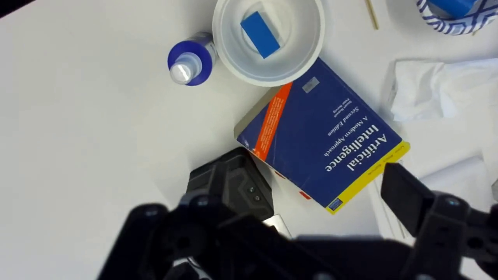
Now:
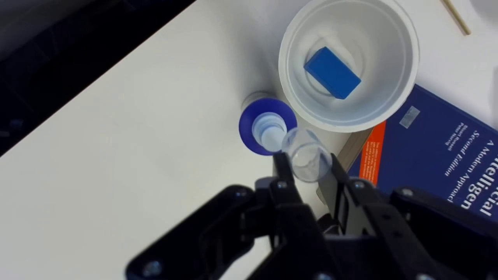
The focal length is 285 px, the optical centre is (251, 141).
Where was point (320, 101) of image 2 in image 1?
[249, 55]
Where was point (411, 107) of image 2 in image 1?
[313, 77]
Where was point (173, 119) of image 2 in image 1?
[123, 41]
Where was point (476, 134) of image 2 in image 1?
[356, 109]
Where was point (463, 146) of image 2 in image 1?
[346, 116]
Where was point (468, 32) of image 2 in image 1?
[377, 27]
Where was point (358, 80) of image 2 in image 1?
[278, 45]
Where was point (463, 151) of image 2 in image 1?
[344, 119]
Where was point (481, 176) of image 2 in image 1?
[353, 141]
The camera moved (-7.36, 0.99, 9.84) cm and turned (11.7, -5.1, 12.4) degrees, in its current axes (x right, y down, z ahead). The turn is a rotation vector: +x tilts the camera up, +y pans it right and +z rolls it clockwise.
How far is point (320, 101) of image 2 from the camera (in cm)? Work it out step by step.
Same point in image 1: (249, 55)
Lens distortion: small
With the camera's turn undone = (249, 55) rotated by (-11.7, 5.1, -12.4) degrees = (262, 115)
Disparity in x = 262 - 320 = -58 px
Pixels from centre = 262 - 251 = 11 px
Depth = (focal length * move right - pixels from centre * move ahead) / disparity = (285 * (-7.36) - 11 * 9.84) / (-58) = (-2097.6 - 108.24) / (-58) = -2205.84 / (-58) = 38.0 cm
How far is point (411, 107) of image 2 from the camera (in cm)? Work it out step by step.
Same point in image 1: (313, 77)
Lens distortion: small
With the camera's turn undone = (313, 77) rotated by (-11.7, 5.1, -12.4) degrees = (329, 121)
Disparity in x = 329 - 411 = -82 px
Pixels from centre = 329 - 251 = 78 px
Depth = (focal length * move right - pixels from centre * move ahead) / disparity = (285 * (-7.36) - 78 * 9.84) / (-82) = (-2097.6 - 767.52) / (-82) = -2865.12 / (-82) = 34.9 cm
